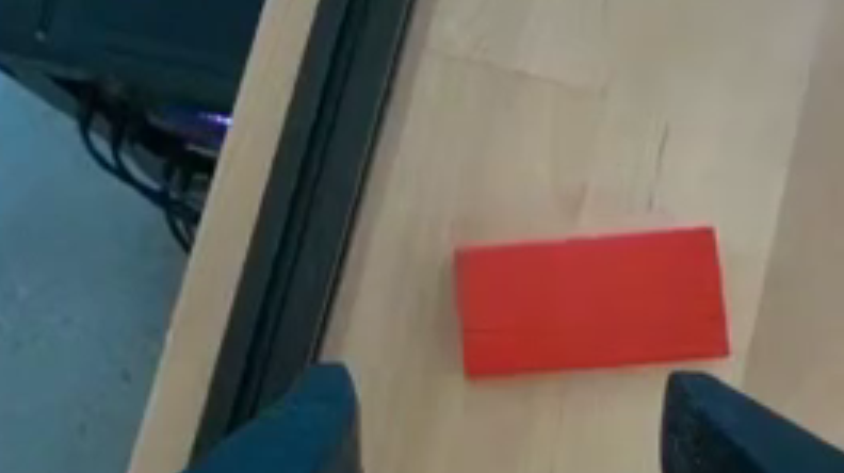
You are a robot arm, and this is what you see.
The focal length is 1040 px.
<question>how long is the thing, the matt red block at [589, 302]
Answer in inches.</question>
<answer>2.4</answer>
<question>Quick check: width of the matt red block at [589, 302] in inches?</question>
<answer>1.2</answer>
